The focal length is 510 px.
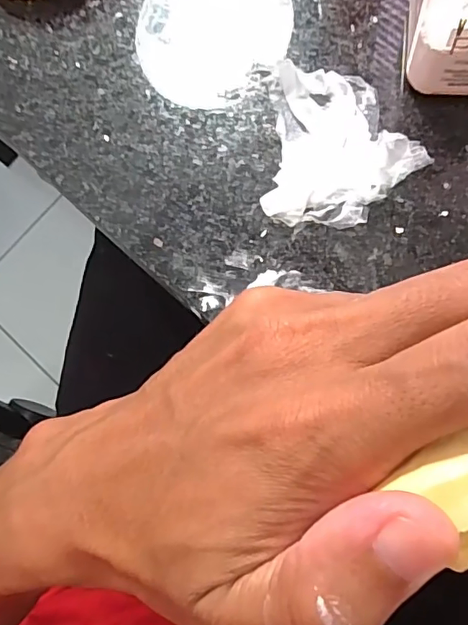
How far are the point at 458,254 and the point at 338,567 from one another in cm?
11.6

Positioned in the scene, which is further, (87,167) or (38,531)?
(87,167)

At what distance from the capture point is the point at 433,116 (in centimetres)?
17.5

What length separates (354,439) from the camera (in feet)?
0.308

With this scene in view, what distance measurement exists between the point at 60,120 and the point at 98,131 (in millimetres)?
15

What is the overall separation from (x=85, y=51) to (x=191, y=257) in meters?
0.088

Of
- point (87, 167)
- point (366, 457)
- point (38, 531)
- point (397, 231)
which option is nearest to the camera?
point (366, 457)

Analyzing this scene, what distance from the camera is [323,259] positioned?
6.72 inches

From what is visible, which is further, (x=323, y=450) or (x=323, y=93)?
(x=323, y=93)

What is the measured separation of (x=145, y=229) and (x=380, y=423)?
11.8 cm

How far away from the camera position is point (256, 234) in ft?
0.577

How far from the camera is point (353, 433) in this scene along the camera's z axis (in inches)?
3.69

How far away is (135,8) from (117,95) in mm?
34

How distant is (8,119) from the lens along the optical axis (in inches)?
7.79

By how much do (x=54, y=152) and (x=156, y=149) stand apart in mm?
37

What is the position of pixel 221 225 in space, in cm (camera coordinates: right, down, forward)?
(-0.4, -2.9, 17.8)

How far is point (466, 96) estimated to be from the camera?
0.564 ft

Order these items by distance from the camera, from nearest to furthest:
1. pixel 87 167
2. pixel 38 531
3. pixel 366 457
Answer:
pixel 366 457, pixel 38 531, pixel 87 167

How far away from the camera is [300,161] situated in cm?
17.8

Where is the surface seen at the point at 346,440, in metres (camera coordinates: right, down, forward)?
(0.022, 0.025, 0.094)

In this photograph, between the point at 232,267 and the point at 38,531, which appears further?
the point at 232,267

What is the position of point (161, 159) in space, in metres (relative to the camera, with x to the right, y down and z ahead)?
(-0.024, -0.053, 0.187)

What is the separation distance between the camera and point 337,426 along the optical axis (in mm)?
95
